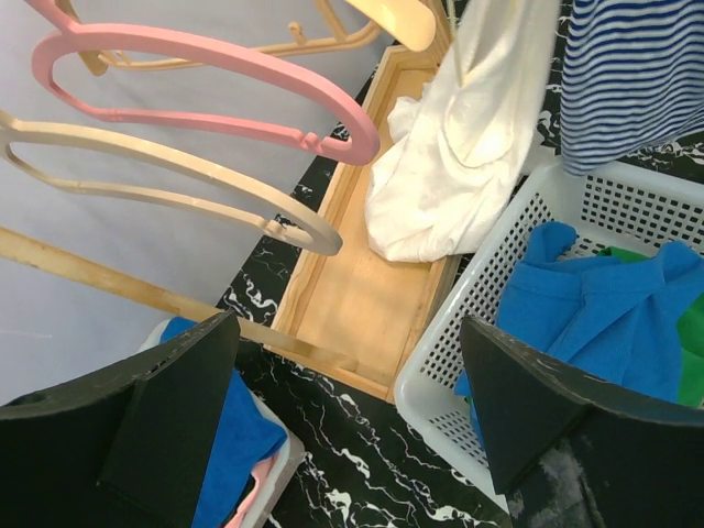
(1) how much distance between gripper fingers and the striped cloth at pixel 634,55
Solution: 0.328 metres.
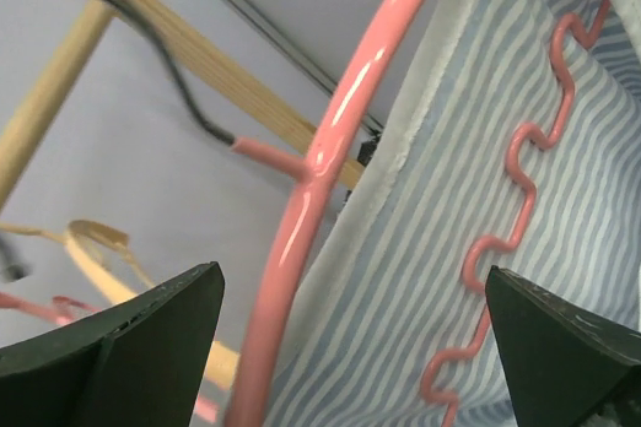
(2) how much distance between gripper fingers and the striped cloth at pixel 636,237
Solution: 0.161 metres.
